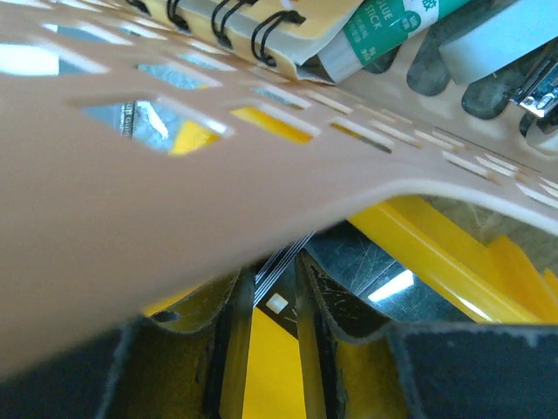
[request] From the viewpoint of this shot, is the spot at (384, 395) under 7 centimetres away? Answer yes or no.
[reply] Yes.
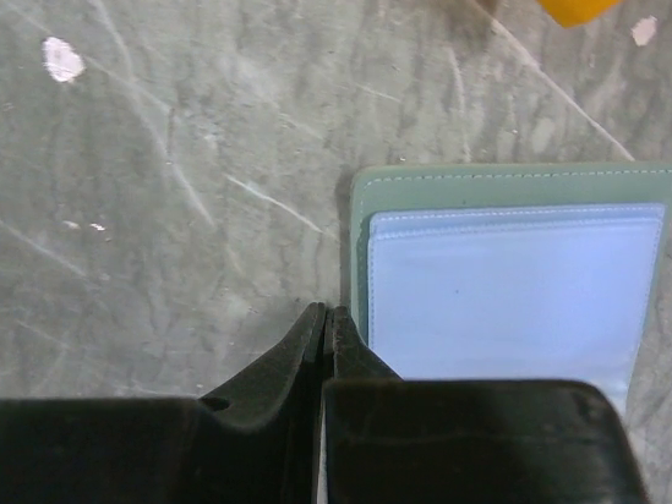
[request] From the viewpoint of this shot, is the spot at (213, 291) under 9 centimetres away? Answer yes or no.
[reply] No.
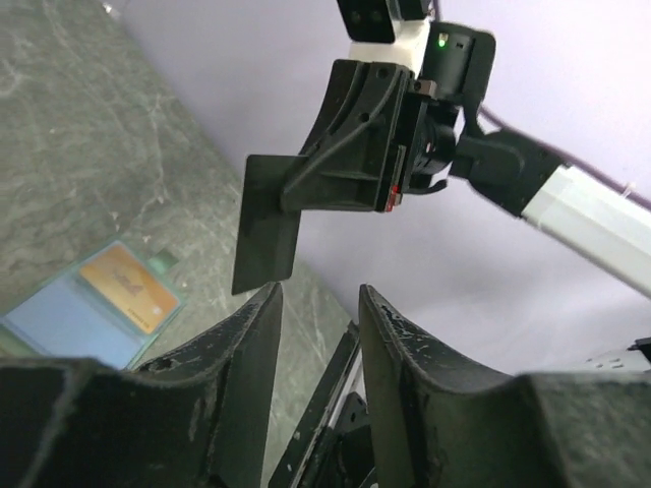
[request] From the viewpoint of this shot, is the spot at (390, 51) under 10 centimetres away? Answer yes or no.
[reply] No.
